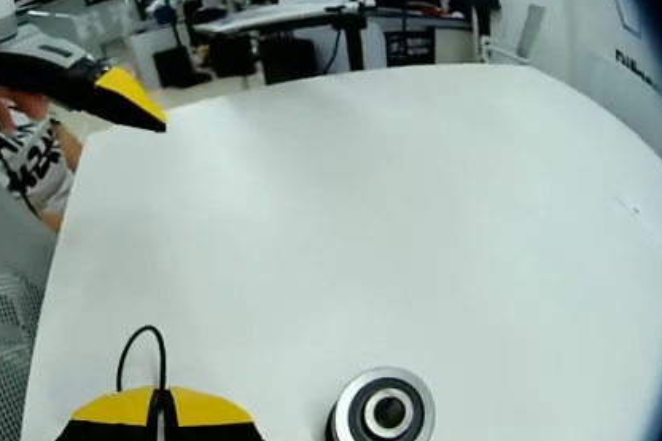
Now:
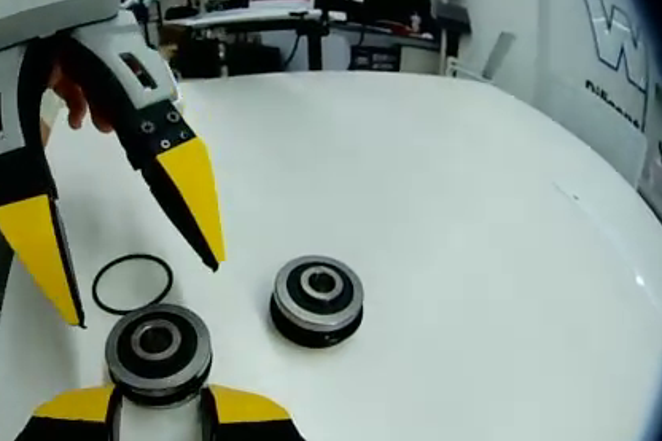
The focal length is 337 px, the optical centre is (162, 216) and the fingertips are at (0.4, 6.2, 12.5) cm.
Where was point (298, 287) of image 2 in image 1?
[361, 420]
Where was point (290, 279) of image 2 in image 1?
[353, 406]
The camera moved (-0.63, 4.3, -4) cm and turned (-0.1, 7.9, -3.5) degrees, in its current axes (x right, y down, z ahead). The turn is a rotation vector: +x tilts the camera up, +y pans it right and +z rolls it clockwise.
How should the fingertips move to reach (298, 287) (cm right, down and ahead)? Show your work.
Match in image 1: (361, 420)
Lens distortion: too large to triangulate
Depth by eye ~ 13.4 cm
Right of the camera ~ 5.8 cm
Down from the camera ~ 3.0 cm
Offset = (right, down, depth) - fingertips = (5.8, 3.0, 13.4) - (0.4, 6.2, 12.5) = (5.4, -3.2, 0.9) cm
Between the fingers? no
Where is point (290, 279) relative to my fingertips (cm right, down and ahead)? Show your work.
Match in image 1: (353, 406)
Lens distortion: too large to triangulate
Depth by eye ~ 13.9 cm
Right of the camera ~ 5.6 cm
Down from the camera ~ 2.8 cm
Offset = (right, down, depth) - fingertips = (5.6, 2.8, 13.9) - (0.4, 6.2, 12.5) = (5.2, -3.4, 1.4) cm
Between the fingers? no
